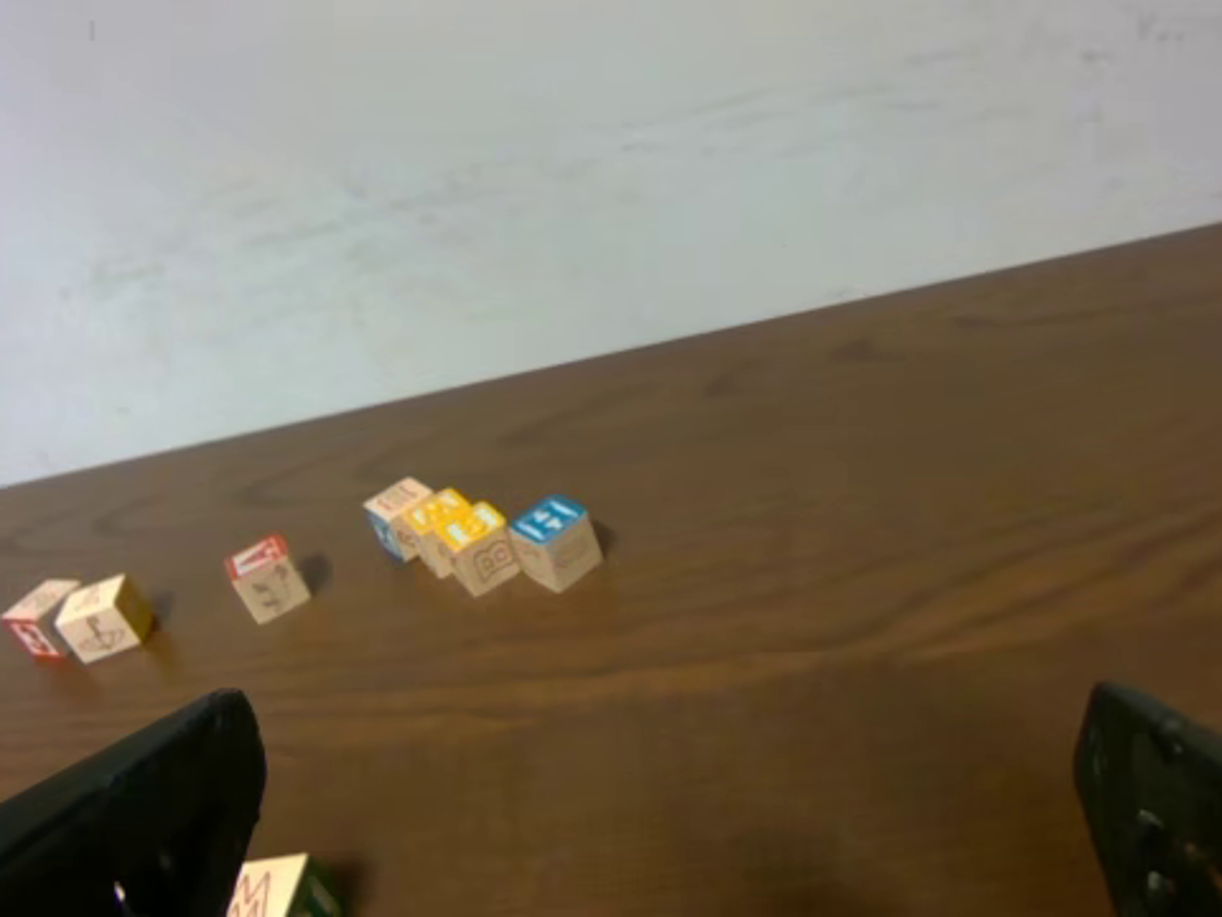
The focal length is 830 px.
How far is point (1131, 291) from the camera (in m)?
0.515
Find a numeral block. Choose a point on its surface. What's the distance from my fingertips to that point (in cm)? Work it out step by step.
Where the fingertips would meet: pixel (650, 758), depth ≈ 9.5 cm
Numeral block: pixel (553, 546), depth ≈ 38.0 cm
Forward = object depth - fingertip depth = 38.0 - 9.5 = 28.5 cm
Right of the fingertips ≈ -4.5 cm
Down from the fingertips ≈ 0.7 cm
Distance = sqrt(forward^2 + right^2 + down^2) = sqrt(28.5^2 + (-4.5)^2 + 0.7^2) = 28.9 cm
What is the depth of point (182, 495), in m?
0.582
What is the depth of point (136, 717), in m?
0.386
